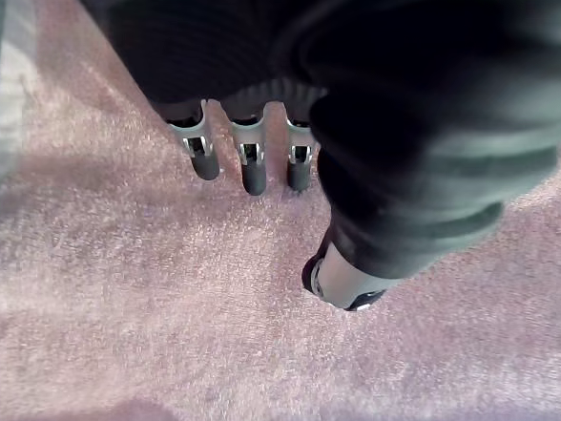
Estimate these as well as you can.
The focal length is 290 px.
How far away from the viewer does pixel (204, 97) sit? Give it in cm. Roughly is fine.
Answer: Approx. 9 cm
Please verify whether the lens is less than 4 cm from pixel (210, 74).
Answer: No
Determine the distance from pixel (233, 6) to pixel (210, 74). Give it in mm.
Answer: Approx. 23 mm
